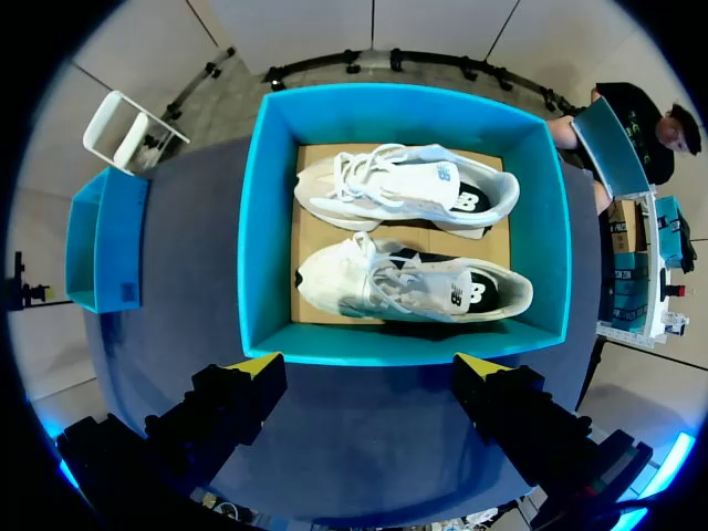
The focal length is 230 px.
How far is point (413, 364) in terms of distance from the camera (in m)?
0.204

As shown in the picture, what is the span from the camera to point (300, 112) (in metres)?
0.241

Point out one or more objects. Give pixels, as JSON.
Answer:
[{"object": "empty box", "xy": [105, 238]}]

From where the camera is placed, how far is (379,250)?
270 mm

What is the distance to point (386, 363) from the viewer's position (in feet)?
0.668

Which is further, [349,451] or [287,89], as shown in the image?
[287,89]

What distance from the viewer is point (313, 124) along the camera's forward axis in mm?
274

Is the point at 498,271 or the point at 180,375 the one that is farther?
the point at 180,375

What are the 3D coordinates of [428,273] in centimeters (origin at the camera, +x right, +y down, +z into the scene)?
(6.3, 0.2, 24.1)

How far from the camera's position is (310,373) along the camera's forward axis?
1.129 ft

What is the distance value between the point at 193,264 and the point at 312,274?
0.266m

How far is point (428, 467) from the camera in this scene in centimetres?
34.8

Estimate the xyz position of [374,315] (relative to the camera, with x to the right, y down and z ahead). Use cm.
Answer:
(0.6, 5.0, 26.3)

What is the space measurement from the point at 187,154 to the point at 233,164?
157 millimetres

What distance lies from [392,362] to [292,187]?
28.1cm

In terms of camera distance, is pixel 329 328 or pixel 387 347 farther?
pixel 329 328

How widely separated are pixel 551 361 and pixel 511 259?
250 mm

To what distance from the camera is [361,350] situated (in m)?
0.228
